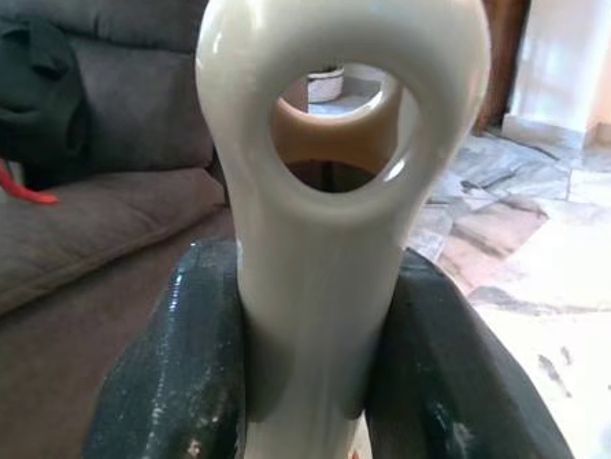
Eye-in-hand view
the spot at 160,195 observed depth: 797 mm.
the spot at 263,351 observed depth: 76 mm.
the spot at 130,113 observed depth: 800 mm.
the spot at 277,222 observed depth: 62 mm.
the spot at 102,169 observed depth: 826 mm.
